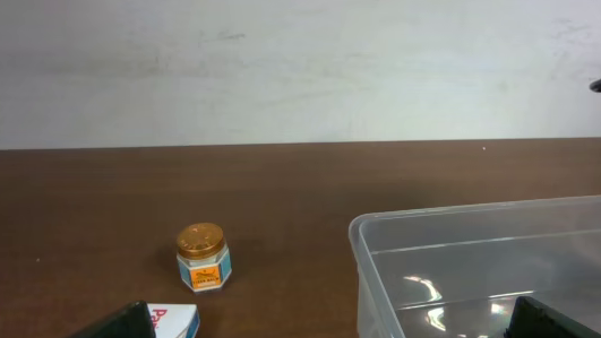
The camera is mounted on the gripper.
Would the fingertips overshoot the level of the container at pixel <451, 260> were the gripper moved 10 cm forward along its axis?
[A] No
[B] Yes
A
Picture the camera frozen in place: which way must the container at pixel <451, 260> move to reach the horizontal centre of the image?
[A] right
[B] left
B
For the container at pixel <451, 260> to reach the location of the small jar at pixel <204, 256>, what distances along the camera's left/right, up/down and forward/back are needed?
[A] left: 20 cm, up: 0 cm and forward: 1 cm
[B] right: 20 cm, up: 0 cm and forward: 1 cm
A
